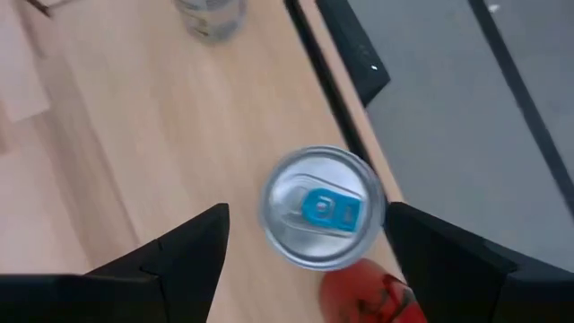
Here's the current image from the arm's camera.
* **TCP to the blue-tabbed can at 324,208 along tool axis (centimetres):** 1.2
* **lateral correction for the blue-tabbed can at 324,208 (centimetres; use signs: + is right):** 0.6
